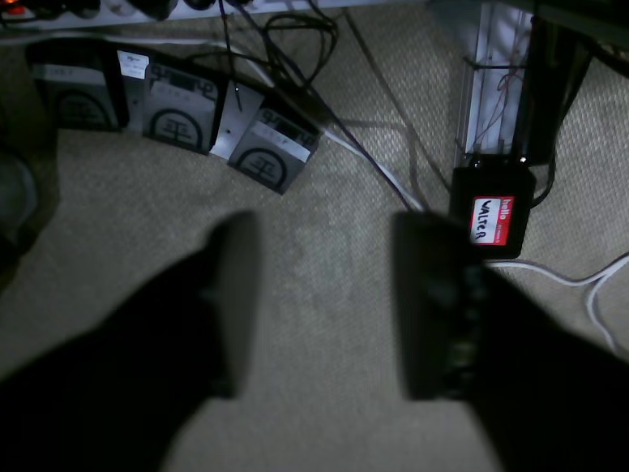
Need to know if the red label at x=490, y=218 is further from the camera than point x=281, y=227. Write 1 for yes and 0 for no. 0
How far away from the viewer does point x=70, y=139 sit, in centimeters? Maybe 63.2cm.
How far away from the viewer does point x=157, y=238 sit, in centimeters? Around 70.8cm.
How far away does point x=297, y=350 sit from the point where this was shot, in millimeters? Roughly 817mm.
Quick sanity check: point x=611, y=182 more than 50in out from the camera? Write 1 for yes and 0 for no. 0
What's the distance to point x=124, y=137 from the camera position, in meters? About 0.622m.
